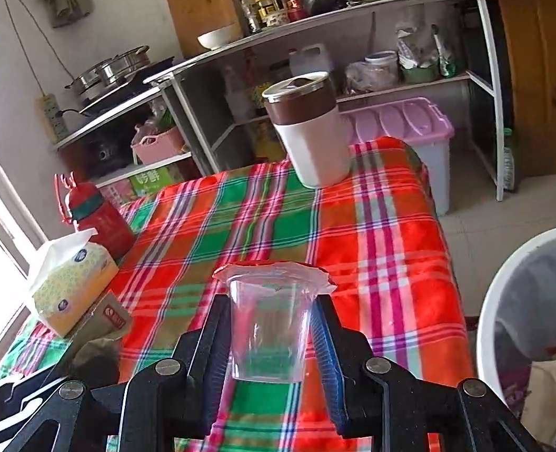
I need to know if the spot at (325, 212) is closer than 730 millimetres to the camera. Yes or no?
yes
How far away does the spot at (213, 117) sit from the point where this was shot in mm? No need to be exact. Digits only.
1171
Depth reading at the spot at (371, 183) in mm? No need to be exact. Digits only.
384
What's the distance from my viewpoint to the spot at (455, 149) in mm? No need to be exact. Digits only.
1261
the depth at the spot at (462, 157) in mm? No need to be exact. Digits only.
1228
